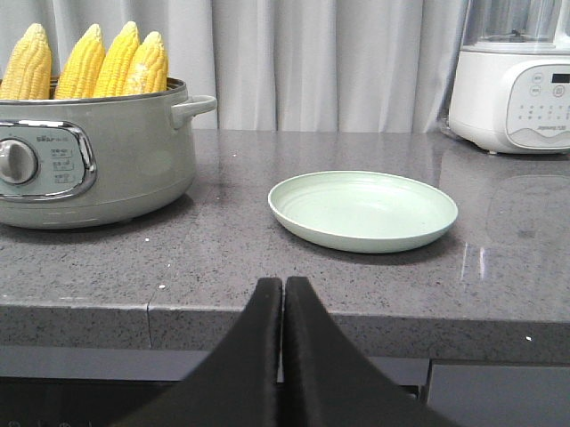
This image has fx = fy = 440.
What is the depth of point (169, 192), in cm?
48.1
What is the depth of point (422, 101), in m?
0.910
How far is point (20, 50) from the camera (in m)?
0.517
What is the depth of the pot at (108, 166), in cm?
42.9
